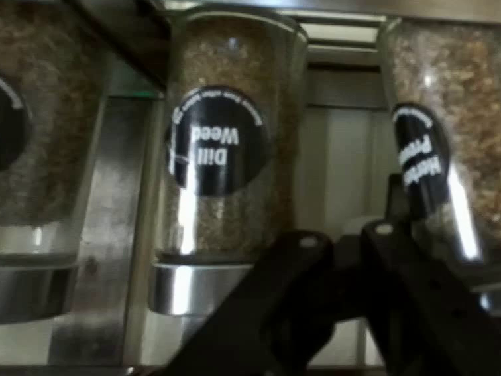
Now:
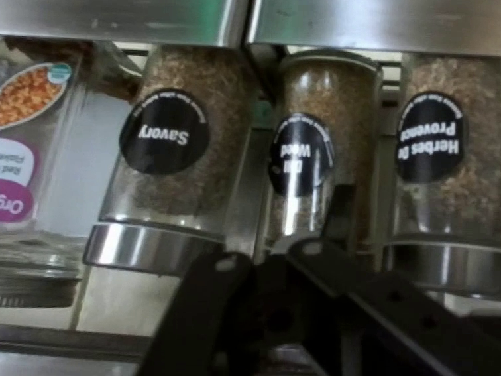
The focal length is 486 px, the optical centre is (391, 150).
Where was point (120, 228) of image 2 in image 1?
out of view
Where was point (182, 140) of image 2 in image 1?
out of view
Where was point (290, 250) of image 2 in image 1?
on the gripper
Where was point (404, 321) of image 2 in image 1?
on the gripper
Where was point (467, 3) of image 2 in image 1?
out of view
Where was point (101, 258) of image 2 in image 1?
out of view
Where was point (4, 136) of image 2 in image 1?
out of view
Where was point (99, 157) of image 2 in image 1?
out of view
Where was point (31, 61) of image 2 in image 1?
out of view
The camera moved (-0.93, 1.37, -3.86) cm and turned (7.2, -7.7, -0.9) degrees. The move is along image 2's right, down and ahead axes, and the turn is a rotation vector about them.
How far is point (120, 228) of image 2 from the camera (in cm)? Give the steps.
Same point in image 1: out of view, so can't triangulate
Depth by eye ≈ 15.7 cm
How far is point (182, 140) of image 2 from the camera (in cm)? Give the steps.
Same point in image 1: out of view, so can't triangulate
Depth by eye ≈ 16.7 cm
